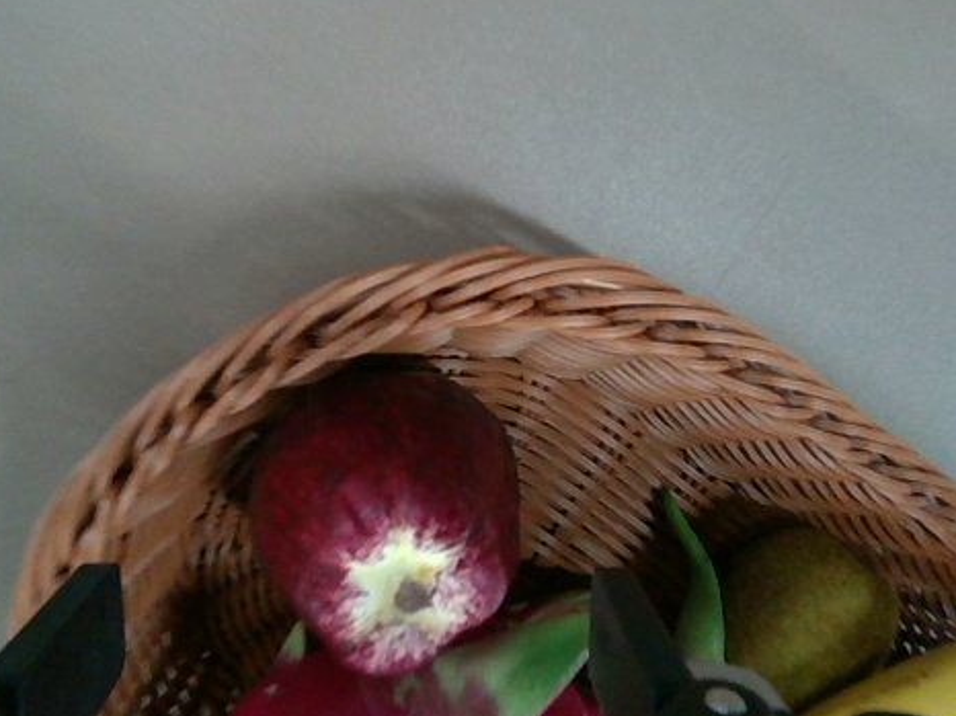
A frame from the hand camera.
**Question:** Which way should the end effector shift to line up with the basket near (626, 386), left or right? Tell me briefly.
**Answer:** Hmm, right.

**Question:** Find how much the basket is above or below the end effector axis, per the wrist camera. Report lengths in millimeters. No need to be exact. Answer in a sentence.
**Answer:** Shift 34mm up to line up.

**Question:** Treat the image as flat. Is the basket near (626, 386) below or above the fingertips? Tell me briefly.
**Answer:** The basket near (626, 386) appears above the fingertips in the image.

